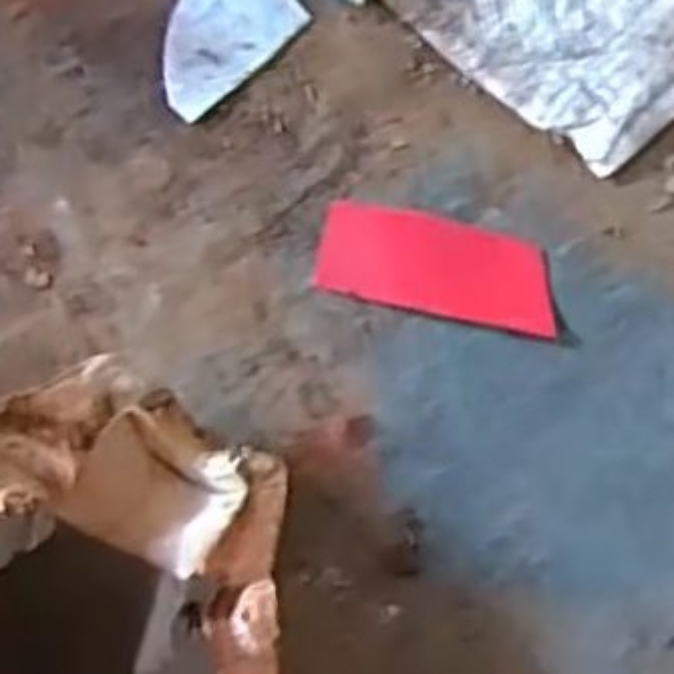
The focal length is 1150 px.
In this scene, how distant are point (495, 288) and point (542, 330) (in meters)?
0.028

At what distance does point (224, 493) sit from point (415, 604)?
102 mm

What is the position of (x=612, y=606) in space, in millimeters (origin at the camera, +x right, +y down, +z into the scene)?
(120, 119, 515)

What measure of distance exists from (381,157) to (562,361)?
125mm

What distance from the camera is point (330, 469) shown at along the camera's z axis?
518 mm

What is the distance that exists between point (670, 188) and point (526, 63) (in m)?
0.089

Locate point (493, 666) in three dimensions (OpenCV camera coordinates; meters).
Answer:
(0.068, 0.143, 0.498)

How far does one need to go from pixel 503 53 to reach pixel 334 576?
10.26 inches

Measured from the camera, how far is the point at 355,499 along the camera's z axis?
51.5cm

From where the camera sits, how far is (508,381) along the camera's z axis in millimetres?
540

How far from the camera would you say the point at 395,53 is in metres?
0.581

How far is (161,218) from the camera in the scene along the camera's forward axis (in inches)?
21.27

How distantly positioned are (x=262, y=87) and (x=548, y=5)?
0.142 metres

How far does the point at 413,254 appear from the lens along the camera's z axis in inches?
21.70

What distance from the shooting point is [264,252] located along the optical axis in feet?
1.777

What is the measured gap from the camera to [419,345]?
53.9 centimetres

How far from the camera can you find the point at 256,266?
539 mm

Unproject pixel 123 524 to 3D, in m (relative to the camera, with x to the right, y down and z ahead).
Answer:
(-0.088, 0.077, 0.466)
